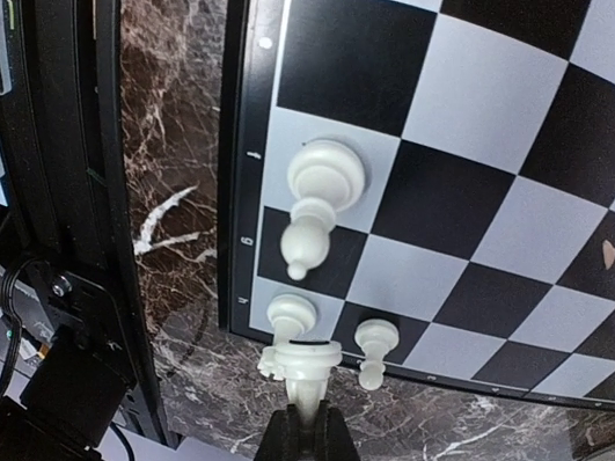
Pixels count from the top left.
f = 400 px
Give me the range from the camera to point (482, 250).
108 millimeters.

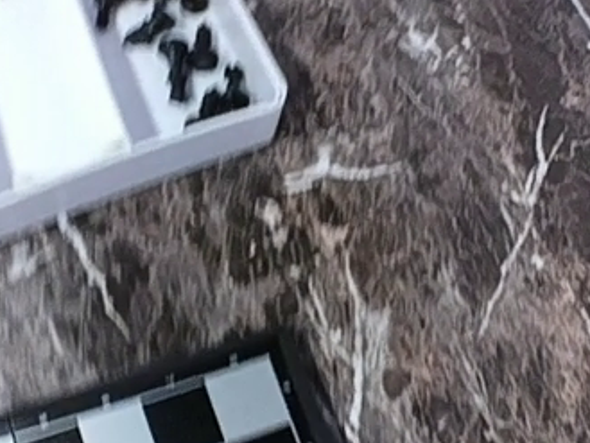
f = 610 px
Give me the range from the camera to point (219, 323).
305 millimeters.

